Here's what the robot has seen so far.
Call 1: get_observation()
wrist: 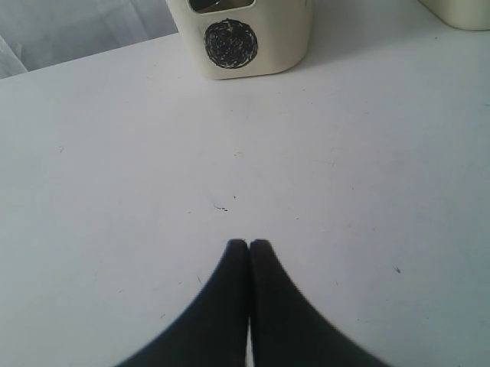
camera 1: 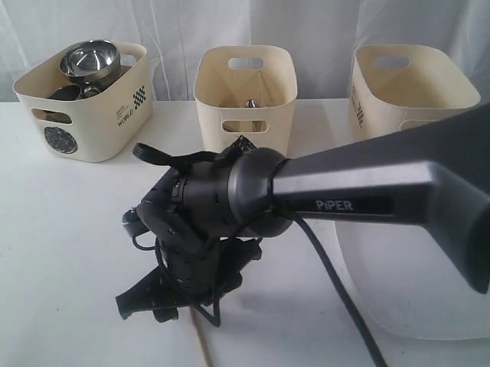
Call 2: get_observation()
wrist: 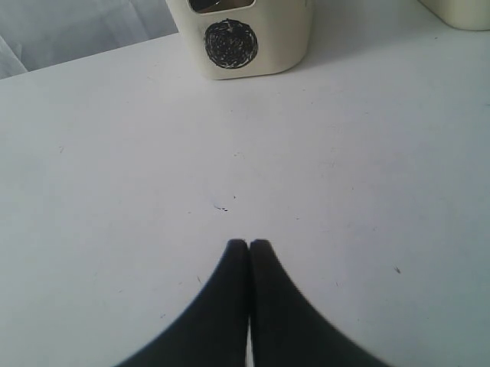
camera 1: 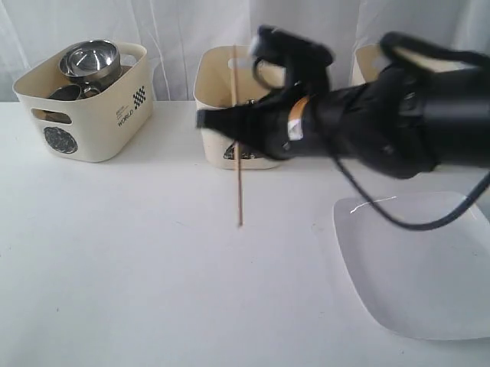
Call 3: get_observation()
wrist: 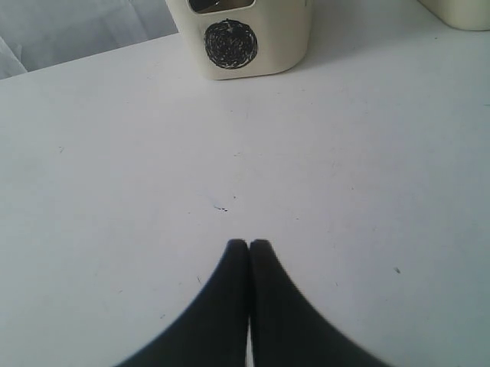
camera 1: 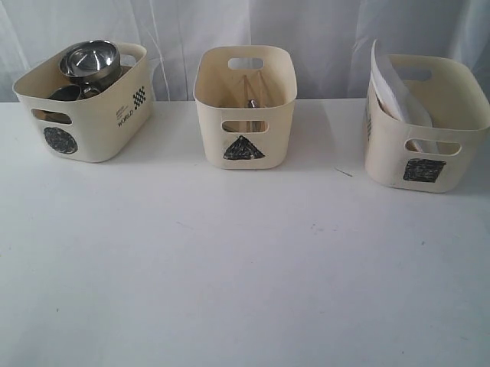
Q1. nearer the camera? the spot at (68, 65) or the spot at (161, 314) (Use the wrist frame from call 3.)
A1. spot at (161, 314)

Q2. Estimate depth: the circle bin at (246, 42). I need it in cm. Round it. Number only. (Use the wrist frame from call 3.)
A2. 45

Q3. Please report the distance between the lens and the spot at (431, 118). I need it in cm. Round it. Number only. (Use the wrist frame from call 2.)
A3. 35

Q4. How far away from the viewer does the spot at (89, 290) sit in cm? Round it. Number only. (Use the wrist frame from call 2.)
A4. 29

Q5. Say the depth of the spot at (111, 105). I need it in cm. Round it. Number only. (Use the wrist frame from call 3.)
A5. 53

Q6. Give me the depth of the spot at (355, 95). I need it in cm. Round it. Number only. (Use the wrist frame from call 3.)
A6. 41

